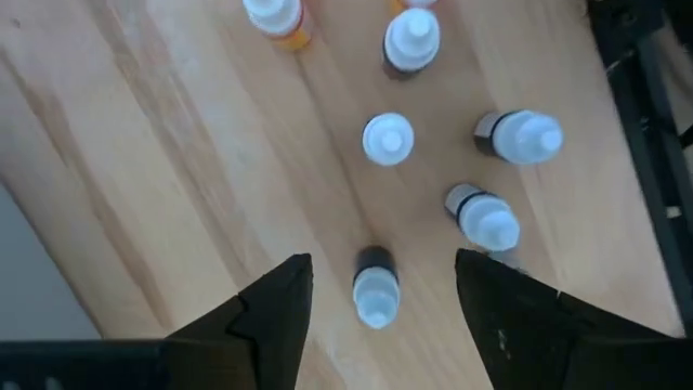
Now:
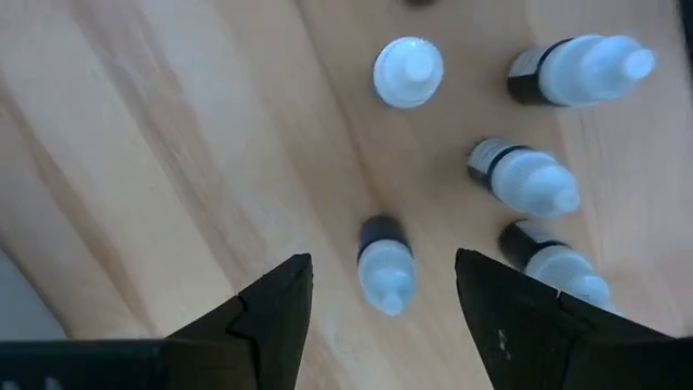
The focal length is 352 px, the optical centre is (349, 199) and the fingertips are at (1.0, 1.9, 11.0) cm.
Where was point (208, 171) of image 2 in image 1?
[231, 208]
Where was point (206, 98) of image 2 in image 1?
[231, 150]
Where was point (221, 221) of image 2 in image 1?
[240, 249]
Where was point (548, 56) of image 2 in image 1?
[497, 125]
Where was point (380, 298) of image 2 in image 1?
[370, 314]
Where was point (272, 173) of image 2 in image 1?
[283, 211]
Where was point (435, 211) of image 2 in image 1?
[419, 243]
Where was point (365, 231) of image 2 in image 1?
[361, 259]
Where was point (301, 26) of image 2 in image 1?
[308, 97]
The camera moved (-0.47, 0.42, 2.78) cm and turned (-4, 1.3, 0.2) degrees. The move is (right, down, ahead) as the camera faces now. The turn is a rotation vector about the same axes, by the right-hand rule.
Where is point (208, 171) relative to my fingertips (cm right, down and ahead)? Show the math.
Match in image 1: (231, 208)
Lens distortion: small
Corrected for the turn = (231, 208) rotated by (4, -1.3, -0.2) degrees = (222, 184)
Disparity in x = 222 − 208 = 14 px
Pixels from centre = 222 − 349 = -127 px
Depth = (focal length × move right − pixels from centre × move ahead) ÷ disparity = (352 × (-0.47) − (-127) × 2.78) ÷ 14 = (-165.44 − (-353.06)) ÷ 14 = 187.62 ÷ 14 = 13.4 cm
Right of the camera = (x − centre x) × depth ÷ focal length = (208 − 349) × 13.4 ÷ 352 = -5.4 cm
Down from the camera = (y − centre y) × depth ÷ focal length = (171 − 199) × 13.4 ÷ 352 = -1.1 cm
From the fingertips = (right, down, depth) − fingertips = (-5.4, -1.1, 13.4) − (1.0, 1.9, 11.0) = (-6.4, -3.0, 2.4) cm
Between the fingers? no
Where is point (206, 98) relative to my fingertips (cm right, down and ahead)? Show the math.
Match in image 1: (231, 150)
Lens distortion: small
Corrected for the turn = (231, 150) rotated by (4, -1.3, -0.2) degrees = (220, 125)
Disparity in y = 125 − 98 = 27 px
Pixels from centre = 125 − 199 = -74 px
Depth = (focal length × move down − pixels from centre × move ahead) ÷ disparity = (352 × 0.42 − (-74) × 2.78) ÷ 27 = (147.84 − (-205.72)) ÷ 27 = 353.56 ÷ 27 = 13.1 cm
Right of the camera = (x − centre x) × depth ÷ focal length = (206 − 349) × 13.1 ÷ 352 = -5.3 cm
Down from the camera = (y − centre y) × depth ÷ focal length = (98 − 199) × 13.1 ÷ 352 = -3.8 cm
From the fingertips = (right, down, depth) − fingertips = (-5.3, -3.8, 13.1) − (1.0, 1.9, 11.0) = (-6.3, -5.7, 2.1) cm
Between the fingers? no
